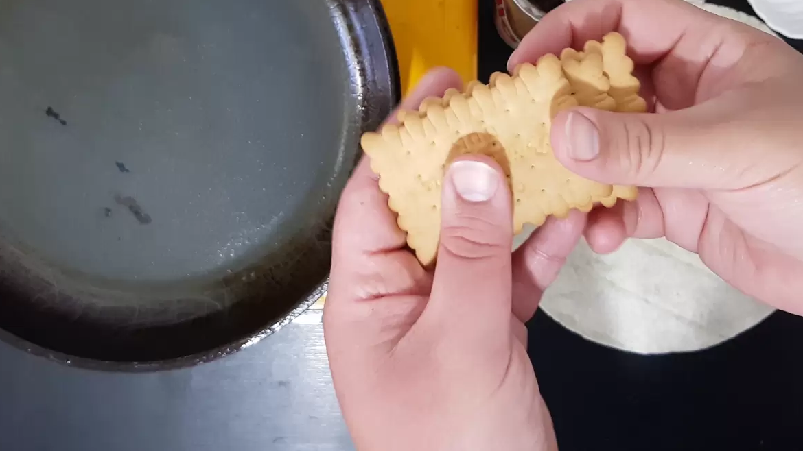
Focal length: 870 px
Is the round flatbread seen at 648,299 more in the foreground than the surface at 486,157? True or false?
False
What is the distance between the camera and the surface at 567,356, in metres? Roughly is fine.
0.43 metres
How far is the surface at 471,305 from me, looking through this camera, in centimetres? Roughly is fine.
31 centimetres
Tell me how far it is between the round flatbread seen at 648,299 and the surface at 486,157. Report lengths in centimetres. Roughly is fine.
17 centimetres
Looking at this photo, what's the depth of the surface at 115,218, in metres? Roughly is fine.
0.37 metres
